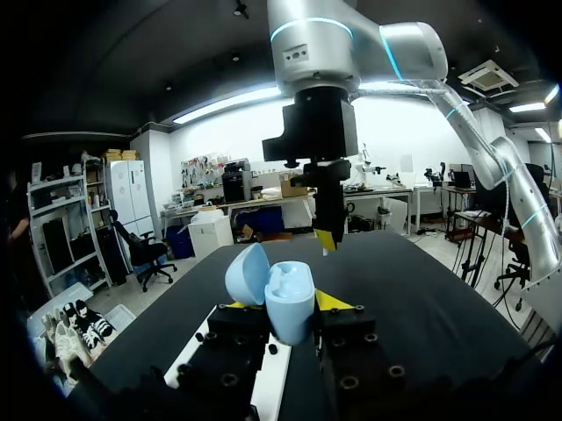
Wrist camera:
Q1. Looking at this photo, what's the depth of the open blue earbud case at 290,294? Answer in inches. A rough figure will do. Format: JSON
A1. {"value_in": 4}

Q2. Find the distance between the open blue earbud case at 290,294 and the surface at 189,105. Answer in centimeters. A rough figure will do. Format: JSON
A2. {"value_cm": 369}

